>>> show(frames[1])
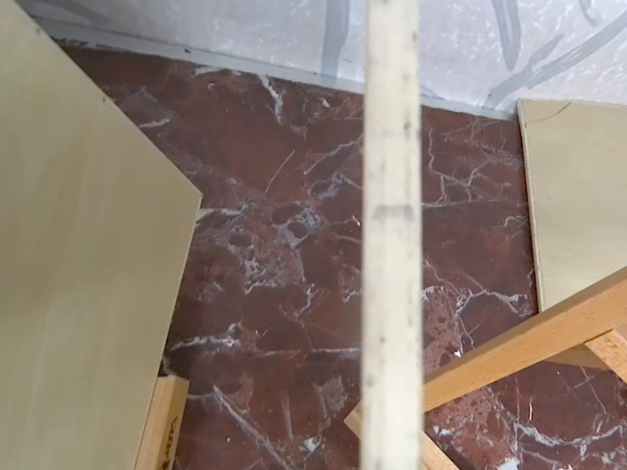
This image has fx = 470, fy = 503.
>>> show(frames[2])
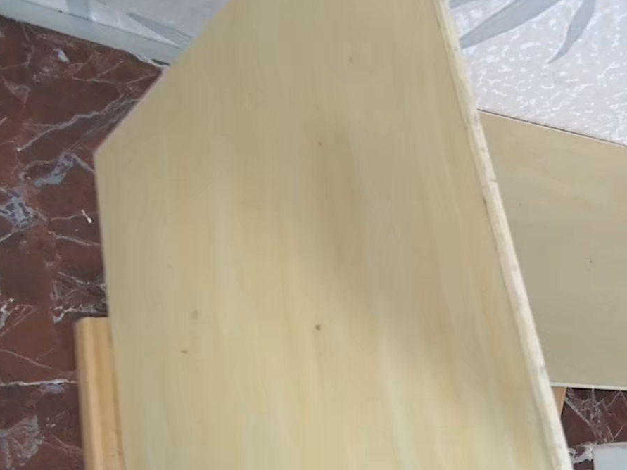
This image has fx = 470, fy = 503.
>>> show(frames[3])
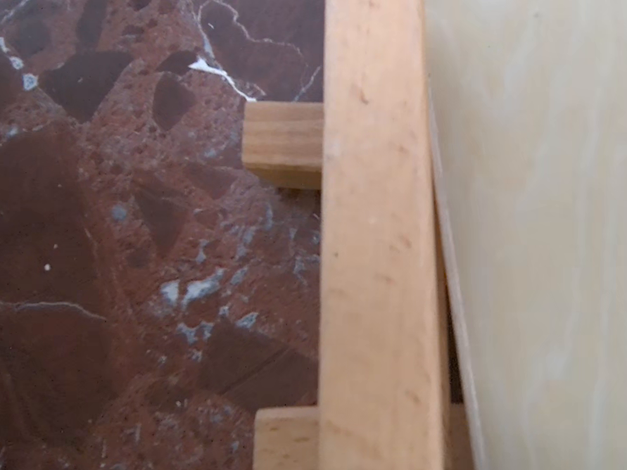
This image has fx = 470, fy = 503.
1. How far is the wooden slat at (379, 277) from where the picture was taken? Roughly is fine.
about 79mm
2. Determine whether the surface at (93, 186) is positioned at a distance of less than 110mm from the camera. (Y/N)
N
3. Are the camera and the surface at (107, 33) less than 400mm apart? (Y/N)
Y
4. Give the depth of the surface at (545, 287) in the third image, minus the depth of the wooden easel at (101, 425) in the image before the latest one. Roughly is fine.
-250mm
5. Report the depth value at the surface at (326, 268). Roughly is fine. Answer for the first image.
about 456mm
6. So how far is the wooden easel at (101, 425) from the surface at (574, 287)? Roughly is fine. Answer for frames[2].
about 473mm
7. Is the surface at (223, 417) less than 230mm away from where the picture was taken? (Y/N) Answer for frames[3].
Y
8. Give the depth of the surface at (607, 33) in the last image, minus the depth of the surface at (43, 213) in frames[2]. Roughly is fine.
-312mm
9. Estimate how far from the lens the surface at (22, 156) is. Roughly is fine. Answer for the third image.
about 174mm
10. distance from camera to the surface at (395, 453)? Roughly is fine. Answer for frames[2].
about 162mm
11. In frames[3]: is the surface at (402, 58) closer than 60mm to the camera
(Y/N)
N
